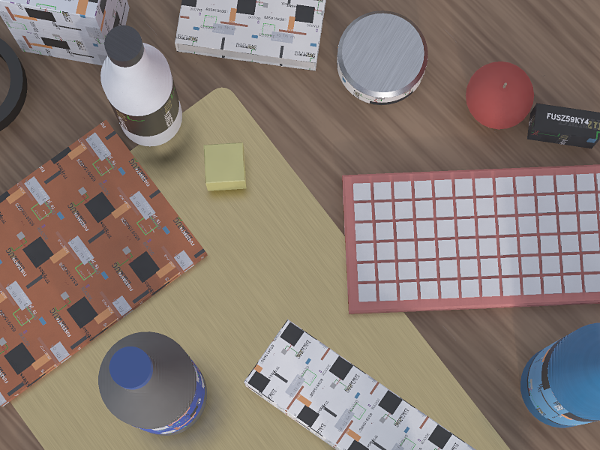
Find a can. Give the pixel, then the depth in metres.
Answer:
(382, 58), 1.378 metres

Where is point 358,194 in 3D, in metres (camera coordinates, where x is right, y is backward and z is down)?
(0.054, -1.373, -0.028)

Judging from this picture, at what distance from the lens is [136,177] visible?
1.379 meters

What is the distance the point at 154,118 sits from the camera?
4.277 feet

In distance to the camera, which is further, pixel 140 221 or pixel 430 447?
pixel 140 221

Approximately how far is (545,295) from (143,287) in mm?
371

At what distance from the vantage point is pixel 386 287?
1357 mm

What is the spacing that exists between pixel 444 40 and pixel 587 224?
22.4cm

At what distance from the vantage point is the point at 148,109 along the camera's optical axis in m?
1.270

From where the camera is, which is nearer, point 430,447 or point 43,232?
point 430,447

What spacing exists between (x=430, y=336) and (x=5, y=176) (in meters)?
0.427

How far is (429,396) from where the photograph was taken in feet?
4.451

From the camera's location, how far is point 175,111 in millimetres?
1347

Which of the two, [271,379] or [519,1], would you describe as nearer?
[271,379]

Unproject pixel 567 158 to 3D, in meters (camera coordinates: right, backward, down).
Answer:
(0.254, -1.398, -0.063)

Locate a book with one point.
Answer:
[81, 254]

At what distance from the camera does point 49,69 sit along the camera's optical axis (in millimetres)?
1411

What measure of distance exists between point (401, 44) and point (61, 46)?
31.8 cm

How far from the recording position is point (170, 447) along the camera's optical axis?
53.05 inches
